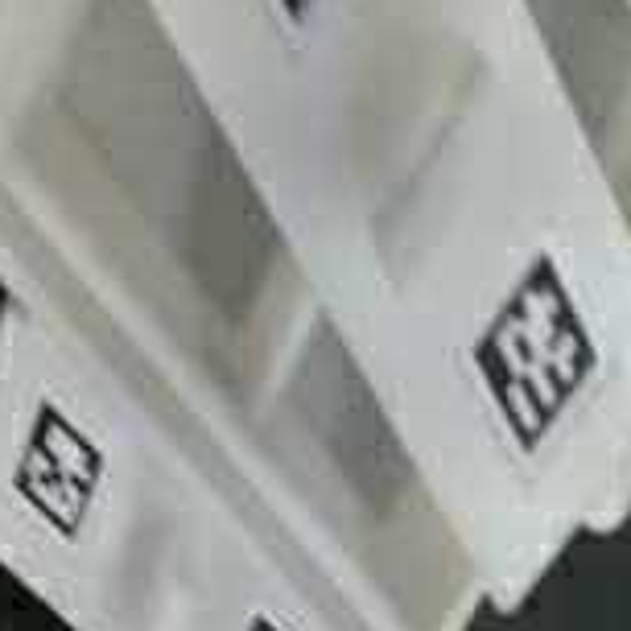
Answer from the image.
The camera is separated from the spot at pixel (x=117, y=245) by 165 millimetres.
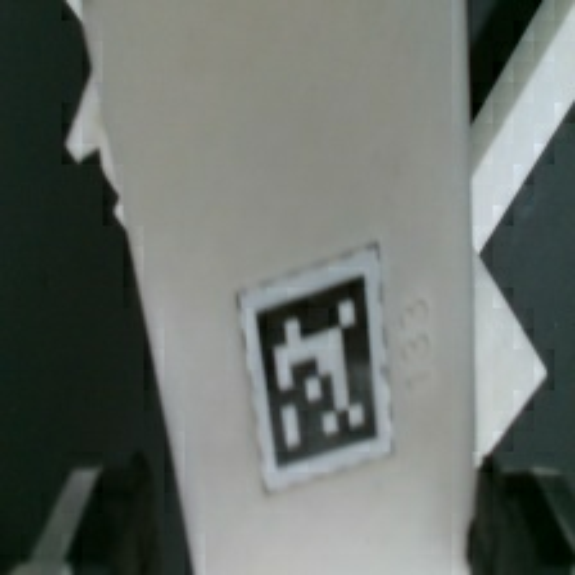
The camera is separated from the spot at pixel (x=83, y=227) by 254 millimetres.
